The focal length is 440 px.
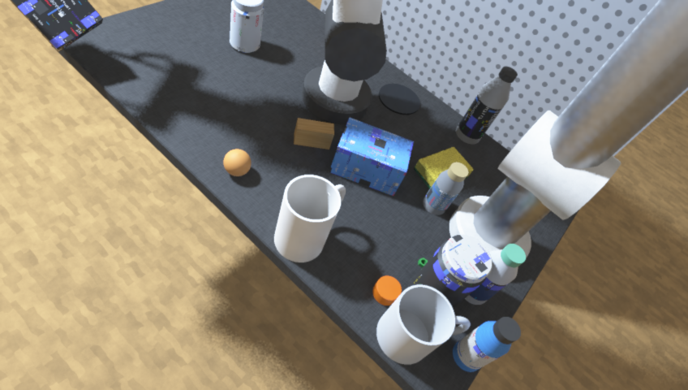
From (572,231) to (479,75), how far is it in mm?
1094

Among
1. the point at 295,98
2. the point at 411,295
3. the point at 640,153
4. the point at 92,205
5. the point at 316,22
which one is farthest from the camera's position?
the point at 640,153

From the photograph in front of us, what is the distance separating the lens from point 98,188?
1.478m

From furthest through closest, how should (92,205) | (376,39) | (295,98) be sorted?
(92,205), (295,98), (376,39)

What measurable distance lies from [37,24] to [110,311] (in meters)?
0.866

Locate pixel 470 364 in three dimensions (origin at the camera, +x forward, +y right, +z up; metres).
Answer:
(0.588, 0.170, -0.228)

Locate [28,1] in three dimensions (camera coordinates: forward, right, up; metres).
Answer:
(0.654, -0.472, 0.290)

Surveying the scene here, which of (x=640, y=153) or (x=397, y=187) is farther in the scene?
(x=640, y=153)

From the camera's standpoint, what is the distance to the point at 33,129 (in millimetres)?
1549

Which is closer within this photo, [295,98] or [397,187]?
[397,187]

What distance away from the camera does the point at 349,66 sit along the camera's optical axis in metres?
0.738

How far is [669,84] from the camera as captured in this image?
43.8 cm

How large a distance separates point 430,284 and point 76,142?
146.9 cm

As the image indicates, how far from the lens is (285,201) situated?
0.563 m

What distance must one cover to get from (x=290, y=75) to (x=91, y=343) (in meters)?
0.929

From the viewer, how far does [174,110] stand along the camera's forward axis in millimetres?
753

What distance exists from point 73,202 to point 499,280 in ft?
4.502

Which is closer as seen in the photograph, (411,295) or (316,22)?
(411,295)

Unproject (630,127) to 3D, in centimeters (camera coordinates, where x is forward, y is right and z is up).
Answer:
(48.7, 31.9, 7.5)

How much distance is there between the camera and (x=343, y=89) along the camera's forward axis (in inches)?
31.49

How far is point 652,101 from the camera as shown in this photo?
0.456 metres

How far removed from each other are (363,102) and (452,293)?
0.408 meters

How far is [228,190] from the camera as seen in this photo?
685 mm
